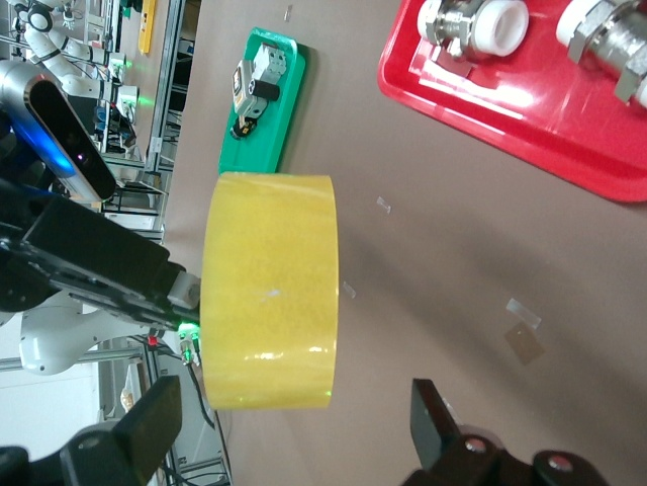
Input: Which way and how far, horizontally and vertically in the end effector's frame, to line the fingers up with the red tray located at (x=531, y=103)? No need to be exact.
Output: right 0.19 m / up 0.16 m
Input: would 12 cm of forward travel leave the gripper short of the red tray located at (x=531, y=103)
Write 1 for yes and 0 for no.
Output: 1
